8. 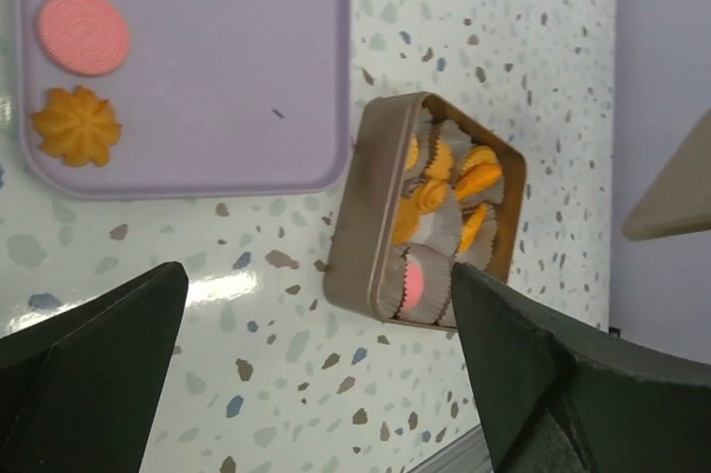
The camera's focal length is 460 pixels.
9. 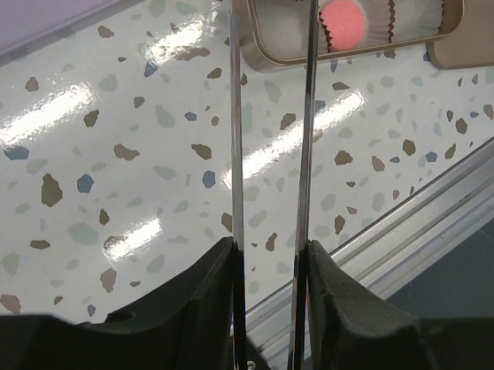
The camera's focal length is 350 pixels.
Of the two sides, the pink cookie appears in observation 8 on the left.
